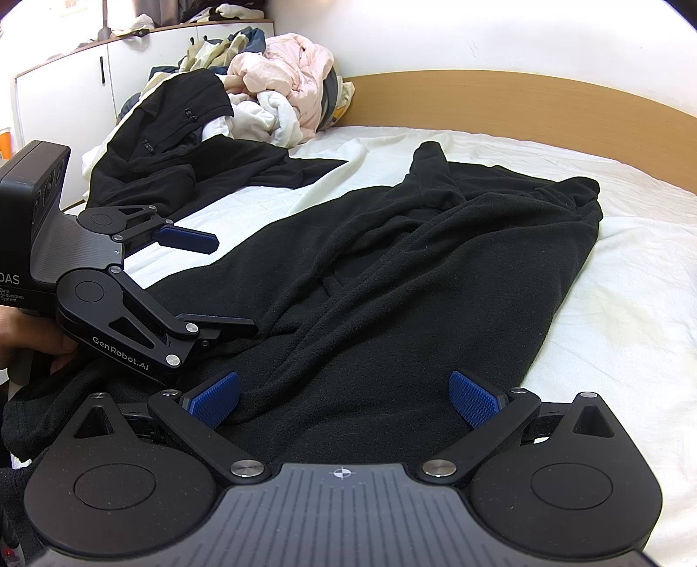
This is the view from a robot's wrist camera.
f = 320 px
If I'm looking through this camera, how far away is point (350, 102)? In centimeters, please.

117.7 cm

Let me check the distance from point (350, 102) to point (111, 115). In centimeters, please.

104.1 cm

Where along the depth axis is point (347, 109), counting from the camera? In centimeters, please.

120.4 cm

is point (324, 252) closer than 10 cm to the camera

nope

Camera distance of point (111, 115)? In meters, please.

0.970 m

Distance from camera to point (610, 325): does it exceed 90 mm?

yep

